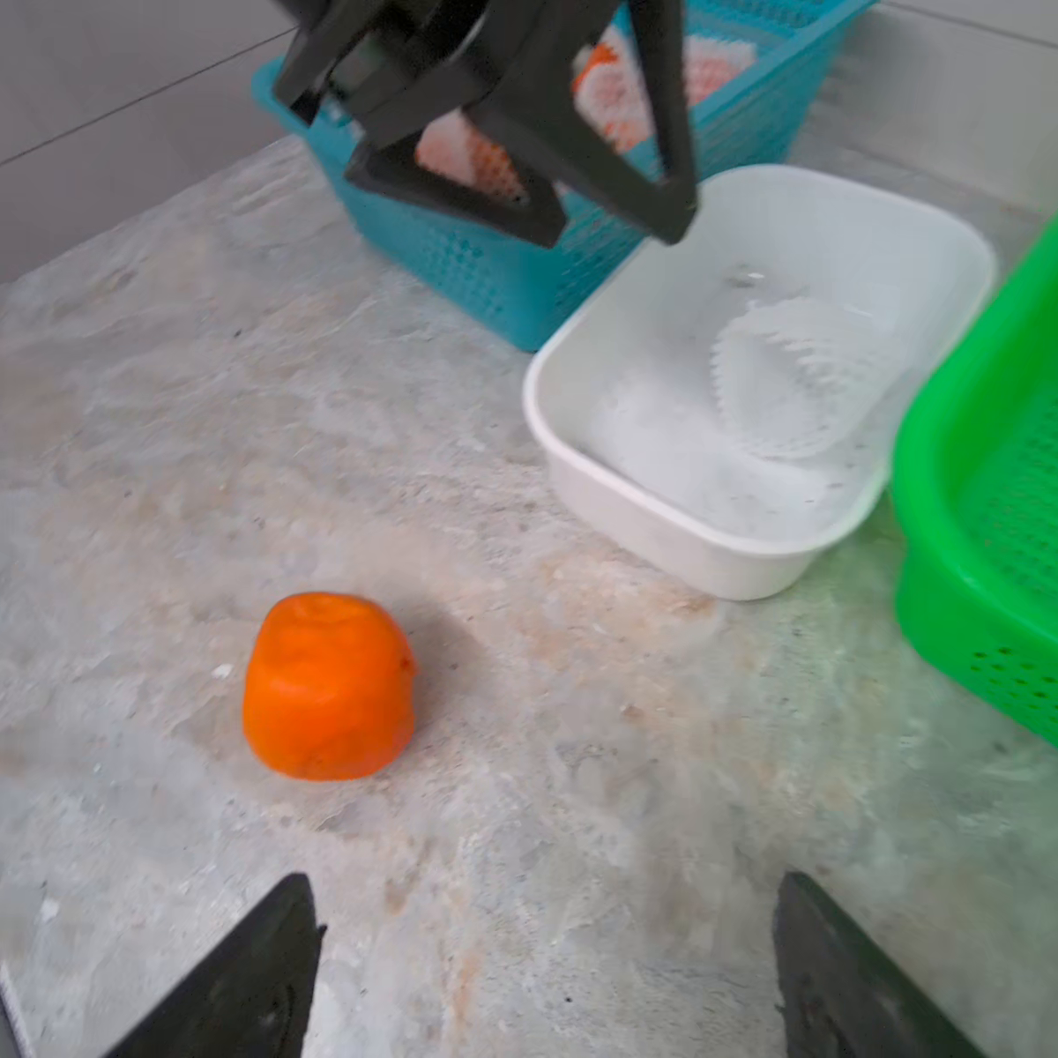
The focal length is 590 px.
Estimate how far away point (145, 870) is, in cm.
25.9
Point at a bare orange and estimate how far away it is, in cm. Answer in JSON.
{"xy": [326, 686], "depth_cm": 22.2}
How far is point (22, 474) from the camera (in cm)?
38.4
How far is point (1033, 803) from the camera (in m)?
0.24
